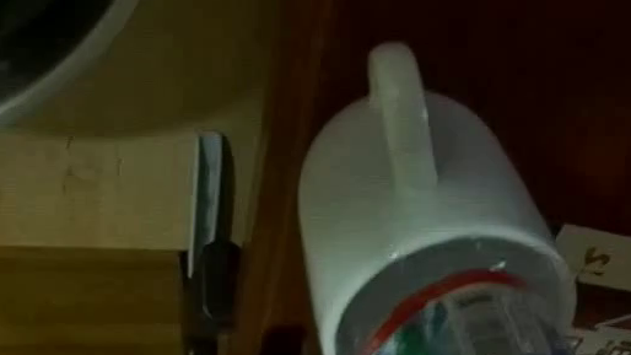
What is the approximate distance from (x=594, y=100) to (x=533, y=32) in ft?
0.142

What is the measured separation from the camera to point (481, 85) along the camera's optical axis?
0.347 m

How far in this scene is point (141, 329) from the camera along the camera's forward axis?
1.864 meters

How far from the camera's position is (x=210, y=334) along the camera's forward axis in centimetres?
48.1

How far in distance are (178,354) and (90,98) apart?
149.9cm

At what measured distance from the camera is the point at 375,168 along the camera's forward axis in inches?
11.29

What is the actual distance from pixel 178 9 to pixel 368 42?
17.0 cm

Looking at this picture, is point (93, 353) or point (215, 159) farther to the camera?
point (93, 353)

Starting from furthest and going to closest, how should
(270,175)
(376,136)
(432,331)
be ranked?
1. (270,175)
2. (376,136)
3. (432,331)

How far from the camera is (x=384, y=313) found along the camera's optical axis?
0.849 feet

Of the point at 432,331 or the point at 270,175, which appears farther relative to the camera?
the point at 270,175

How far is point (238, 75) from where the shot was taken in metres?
0.501

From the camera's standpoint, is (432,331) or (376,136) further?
(376,136)

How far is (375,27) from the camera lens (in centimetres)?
32.7

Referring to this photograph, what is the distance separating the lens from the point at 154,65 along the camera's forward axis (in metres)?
0.490

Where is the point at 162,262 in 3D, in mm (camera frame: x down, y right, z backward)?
(167, -295, -1768)

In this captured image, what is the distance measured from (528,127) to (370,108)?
0.079m

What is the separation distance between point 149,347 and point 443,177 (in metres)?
1.713

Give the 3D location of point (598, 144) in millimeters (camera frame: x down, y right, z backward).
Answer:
(-14, 117, -370)

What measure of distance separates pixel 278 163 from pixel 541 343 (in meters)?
0.165

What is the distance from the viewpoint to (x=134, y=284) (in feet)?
5.867

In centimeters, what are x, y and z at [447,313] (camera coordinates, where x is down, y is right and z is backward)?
(3.7, 3.6, -24.2)

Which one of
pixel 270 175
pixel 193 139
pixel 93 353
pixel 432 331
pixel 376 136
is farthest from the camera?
pixel 93 353
